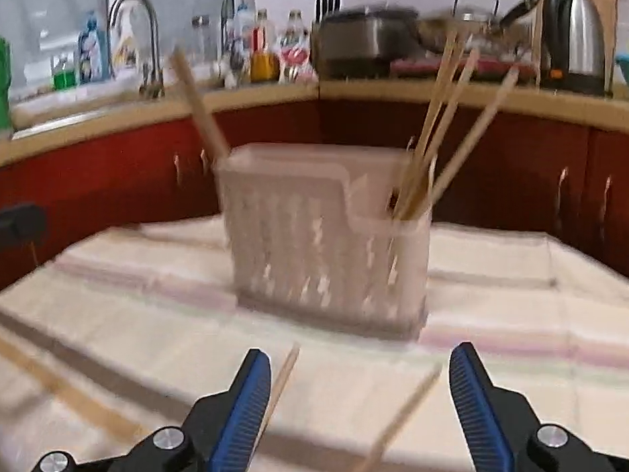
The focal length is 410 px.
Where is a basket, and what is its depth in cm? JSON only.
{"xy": [317, 251], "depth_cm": 32.7}
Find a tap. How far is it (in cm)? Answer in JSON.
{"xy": [154, 87], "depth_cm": 111.4}
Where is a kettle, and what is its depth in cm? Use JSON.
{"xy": [571, 39], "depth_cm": 65.5}
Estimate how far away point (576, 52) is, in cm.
66.4
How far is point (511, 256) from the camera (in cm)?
49.9
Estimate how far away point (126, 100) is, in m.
1.174
